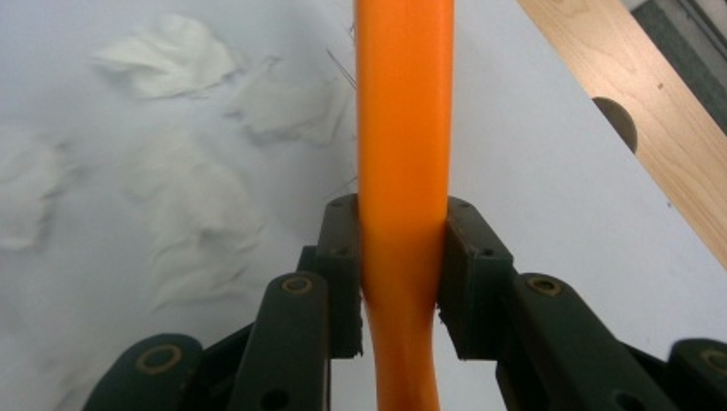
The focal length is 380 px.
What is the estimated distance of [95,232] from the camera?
0.515ft

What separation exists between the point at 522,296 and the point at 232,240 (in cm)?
13.2

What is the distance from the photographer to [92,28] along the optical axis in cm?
17.0

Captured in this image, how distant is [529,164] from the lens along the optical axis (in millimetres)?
209

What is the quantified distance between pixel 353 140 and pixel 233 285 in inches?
3.47

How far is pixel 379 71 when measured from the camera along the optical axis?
0.082 metres

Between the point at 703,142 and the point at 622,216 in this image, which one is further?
the point at 703,142

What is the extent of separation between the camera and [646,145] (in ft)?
0.848

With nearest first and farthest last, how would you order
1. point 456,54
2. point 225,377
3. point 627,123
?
point 225,377, point 456,54, point 627,123

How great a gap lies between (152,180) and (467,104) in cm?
16.2

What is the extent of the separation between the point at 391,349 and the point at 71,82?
0.178 meters

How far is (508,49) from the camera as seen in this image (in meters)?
0.218

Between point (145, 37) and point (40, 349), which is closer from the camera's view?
point (40, 349)

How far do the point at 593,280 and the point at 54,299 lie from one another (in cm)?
25.8

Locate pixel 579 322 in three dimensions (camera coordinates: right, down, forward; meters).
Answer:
(0.035, 0.019, 0.061)

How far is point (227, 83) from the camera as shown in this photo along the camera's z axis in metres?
0.178

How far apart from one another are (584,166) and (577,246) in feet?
0.155

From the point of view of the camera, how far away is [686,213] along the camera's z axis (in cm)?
25.6

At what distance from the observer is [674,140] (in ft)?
0.870

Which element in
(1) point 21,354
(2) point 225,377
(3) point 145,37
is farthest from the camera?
(3) point 145,37

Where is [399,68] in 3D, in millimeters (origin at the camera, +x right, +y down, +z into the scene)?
(8, -30, 82)

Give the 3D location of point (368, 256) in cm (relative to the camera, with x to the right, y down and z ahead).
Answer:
(0.1, 1.3, 9.3)
